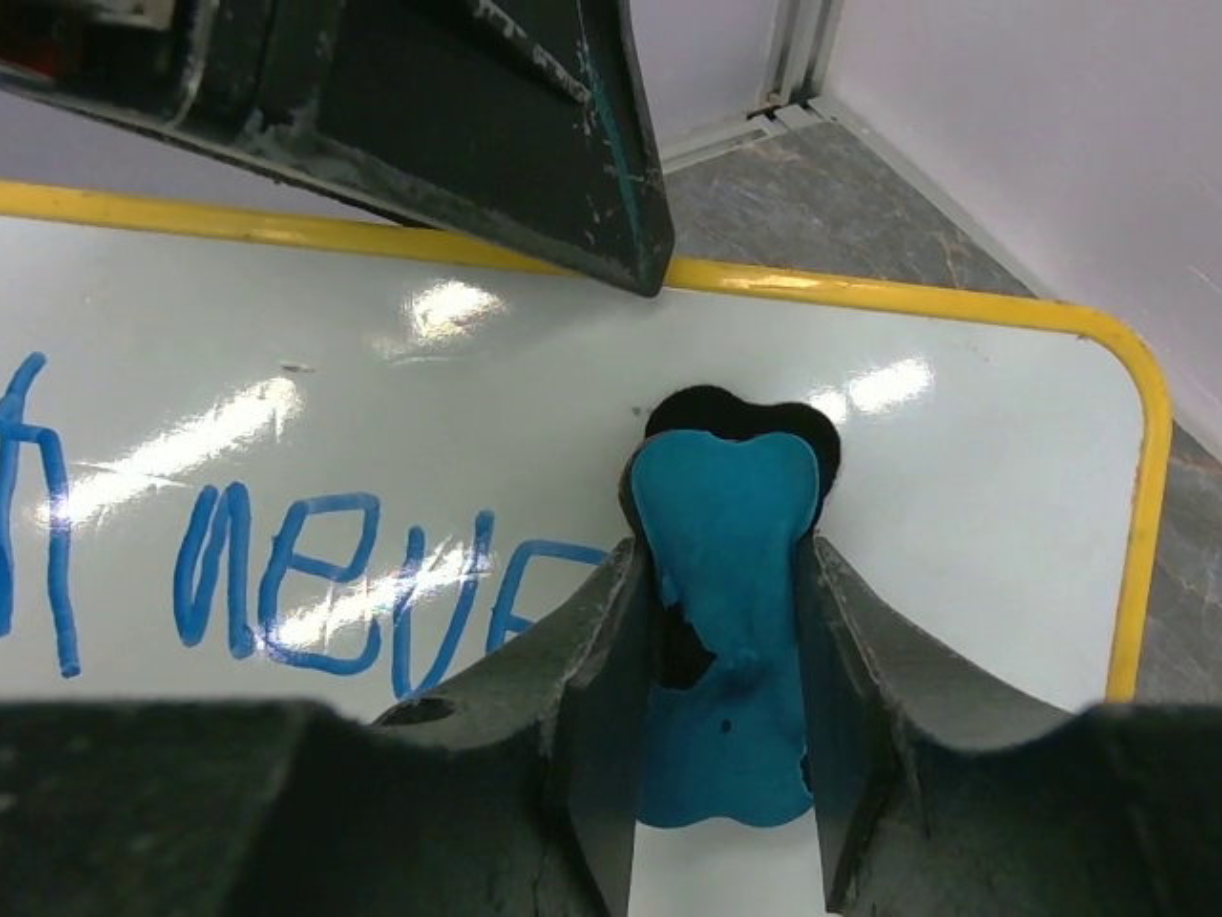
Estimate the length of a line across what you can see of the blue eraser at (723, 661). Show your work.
True size ~ 6.1 cm
Endpoints: (723, 440), (723, 816)
Apparent size = 816 - 440 = 376 px
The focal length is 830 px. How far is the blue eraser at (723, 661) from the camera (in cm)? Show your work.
Distance from the camera = focal length * true size / apparent size = 830 * 6.1 / 376 = 13.5 cm
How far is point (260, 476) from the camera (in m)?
0.15
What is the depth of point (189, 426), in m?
0.15
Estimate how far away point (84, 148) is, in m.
0.35
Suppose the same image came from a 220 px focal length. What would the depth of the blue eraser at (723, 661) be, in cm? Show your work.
Distance from the camera = focal length * true size / apparent size = 220 * 6.1 / 376 = 3.6 cm
